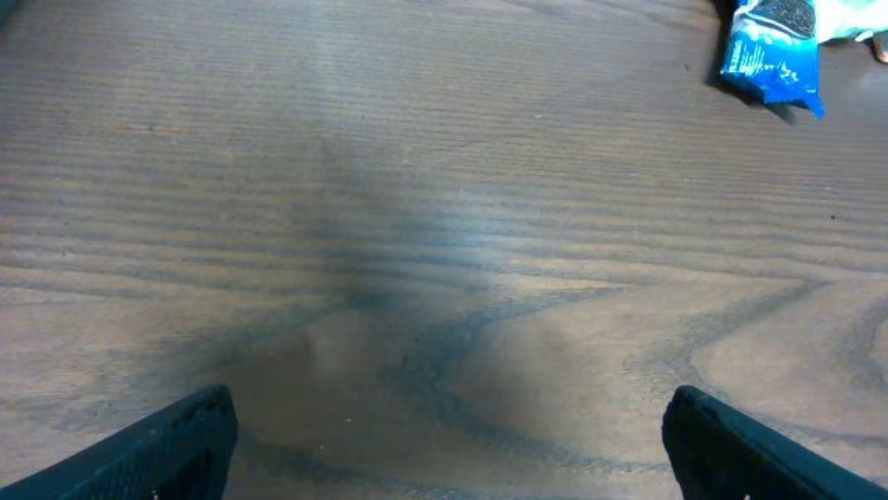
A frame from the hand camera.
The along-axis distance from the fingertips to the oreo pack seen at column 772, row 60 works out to 21 centimeters.
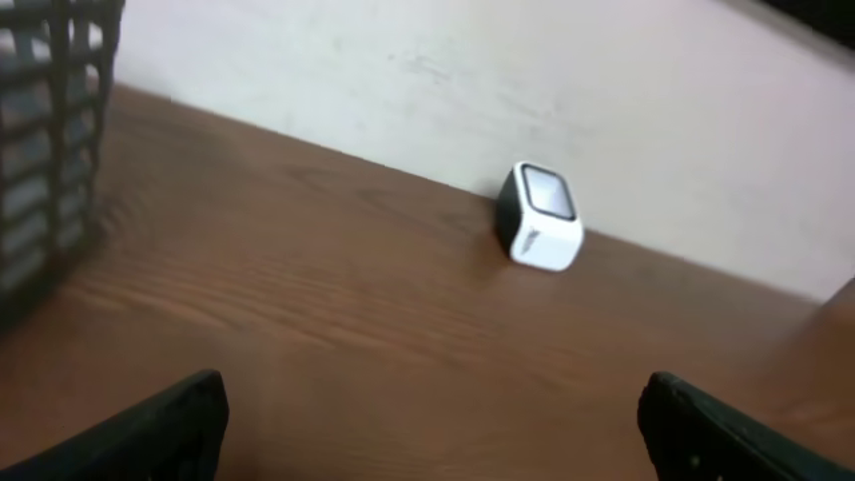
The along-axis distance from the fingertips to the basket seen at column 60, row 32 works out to 12 centimeters.
